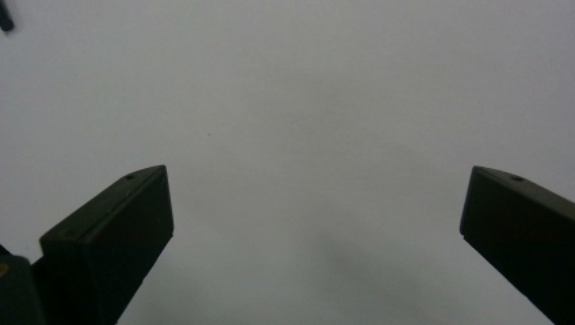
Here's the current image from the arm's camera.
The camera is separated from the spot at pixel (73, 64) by 8.5 in.
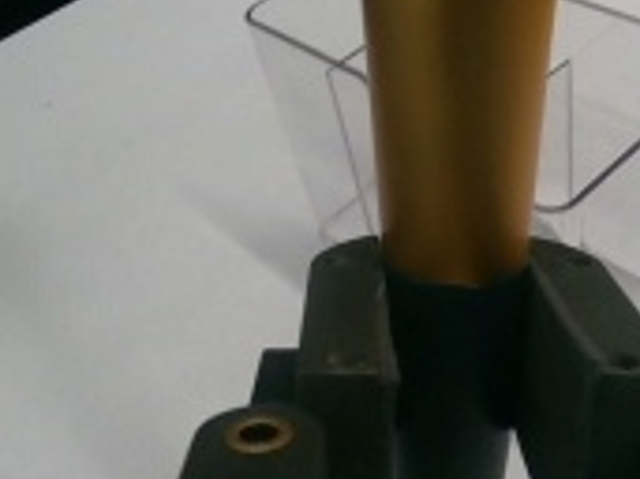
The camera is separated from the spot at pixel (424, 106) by 3.1 in.
